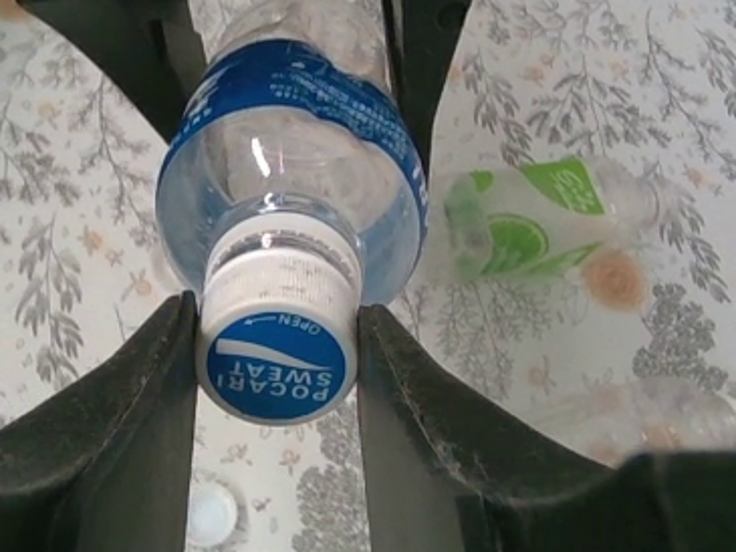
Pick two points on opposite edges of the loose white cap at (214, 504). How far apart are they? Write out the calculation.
Physical span ≈ 3.2 cm
Edges: (214, 480), (214, 546)
Apparent span = 546 - 480 = 66 px
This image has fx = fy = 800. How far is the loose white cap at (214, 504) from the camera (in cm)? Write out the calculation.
Depth = focal length · physical span / apparent span = 800 · 3.2 / 66 = 38.8 cm
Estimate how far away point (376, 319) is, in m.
0.132
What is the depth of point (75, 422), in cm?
8.8
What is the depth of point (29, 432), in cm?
8.5
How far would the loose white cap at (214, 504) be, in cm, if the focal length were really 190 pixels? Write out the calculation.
Depth = focal length · physical span / apparent span = 190 · 3.2 / 66 = 9.2 cm
